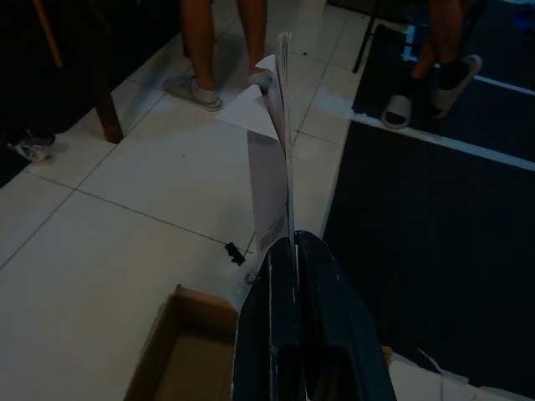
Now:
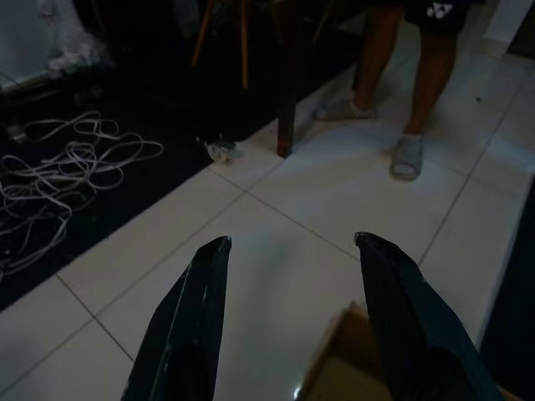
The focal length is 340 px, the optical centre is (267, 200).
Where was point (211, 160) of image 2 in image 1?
[29, 161]
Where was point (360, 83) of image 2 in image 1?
[183, 51]
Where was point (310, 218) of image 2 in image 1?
[150, 203]
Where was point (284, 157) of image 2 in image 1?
[116, 142]
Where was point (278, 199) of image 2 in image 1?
[114, 190]
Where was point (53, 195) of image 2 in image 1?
out of view
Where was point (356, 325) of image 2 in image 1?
[186, 305]
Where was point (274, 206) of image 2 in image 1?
[110, 199]
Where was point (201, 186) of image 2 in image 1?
[20, 193]
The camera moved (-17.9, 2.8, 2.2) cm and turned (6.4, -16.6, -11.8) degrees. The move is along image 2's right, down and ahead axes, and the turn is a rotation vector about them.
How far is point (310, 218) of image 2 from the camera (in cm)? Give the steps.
In image 1: (150, 203)
Lens distortion: small
Without the rotation = (150, 203) rotated by (-6.4, 16.6, 11.8) degrees = (250, 227)
Parallax in x = 250 - 310 = -60 px
Pixels from centre = 250 - 267 = -17 px
Depth = (focal length × move right - pixels from centre × move ahead) / parallax = (340 × (-17.9) - (-17) × 2.2) / (-60) = (-6086 - (-37.4)) / (-60) = -6048.6 / (-60) = 100.8 cm
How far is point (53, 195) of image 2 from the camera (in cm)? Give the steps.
In image 1: out of view, so can't triangulate
Depth ≈ 103.8 cm
